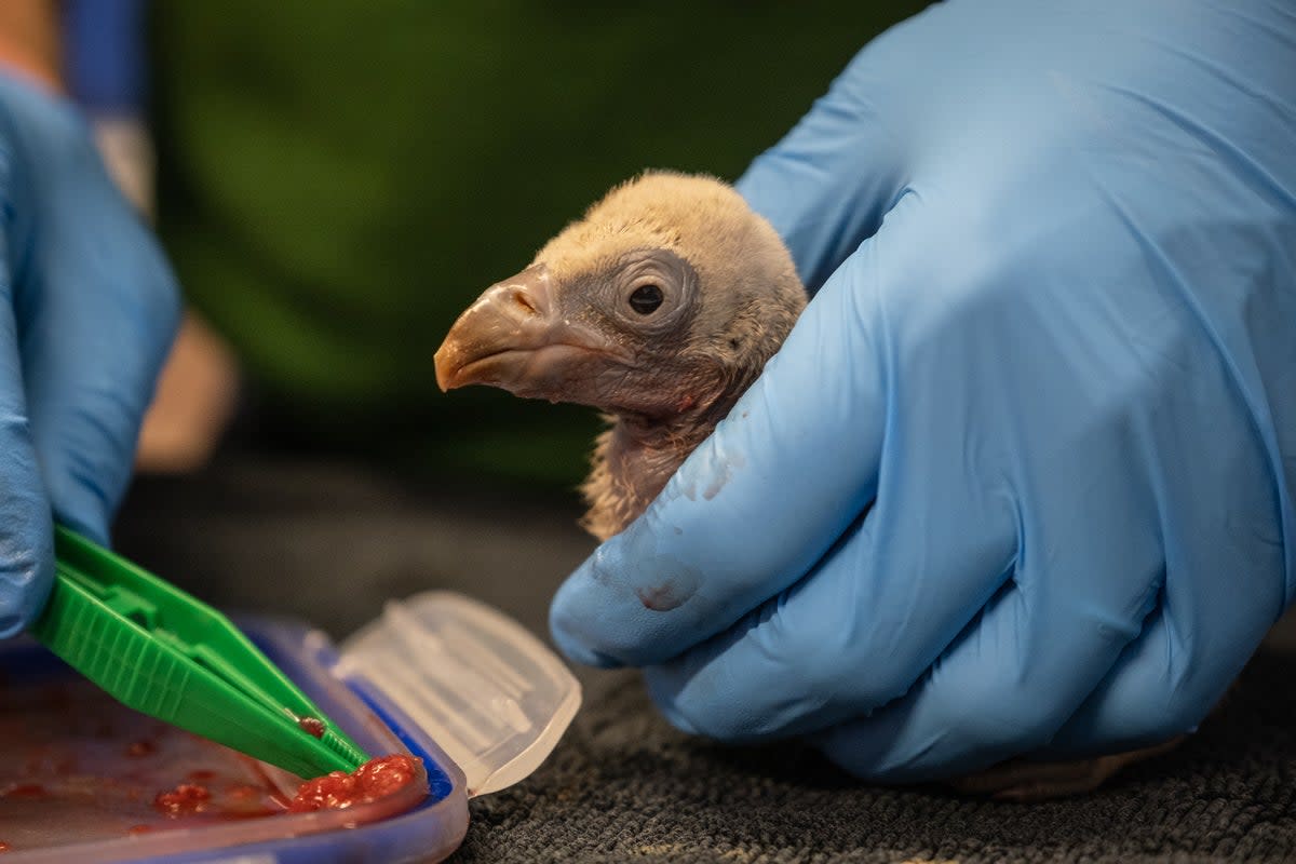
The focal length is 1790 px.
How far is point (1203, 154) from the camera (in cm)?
33.2
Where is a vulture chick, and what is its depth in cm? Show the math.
Position in the image: (663, 359)
Opposite edges: (555, 240), (1074, 790)
Size in pixels = √((1074 - 555)² + (790 - 240)²) = 756 px
Physical size ≈ 14.7 cm
Distance = focal length · physical size / size in pixels = 1790 · 14.7 / 756 = 34.8 cm
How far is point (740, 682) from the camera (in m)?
0.341
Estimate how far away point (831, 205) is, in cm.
38.5
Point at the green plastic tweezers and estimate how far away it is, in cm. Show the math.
Position in the image: (181, 661)
Opposite edges: (54, 580), (352, 770)
Size in pixels = √((352 - 54)² + (770 - 580)²) = 353 px
Physical size ≈ 6.6 cm
Distance = focal length · physical size / size in pixels = 1790 · 6.6 / 353 = 33.5 cm
